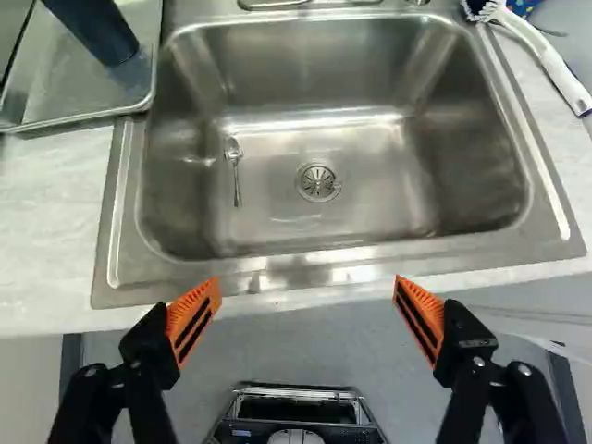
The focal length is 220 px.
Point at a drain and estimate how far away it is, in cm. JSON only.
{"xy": [317, 185], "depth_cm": 52.8}
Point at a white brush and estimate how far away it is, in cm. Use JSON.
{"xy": [482, 11], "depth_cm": 35.6}
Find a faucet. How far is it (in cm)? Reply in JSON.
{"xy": [233, 154], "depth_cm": 52.8}
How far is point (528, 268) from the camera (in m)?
0.280
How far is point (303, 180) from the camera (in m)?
0.530
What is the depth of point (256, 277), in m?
0.267
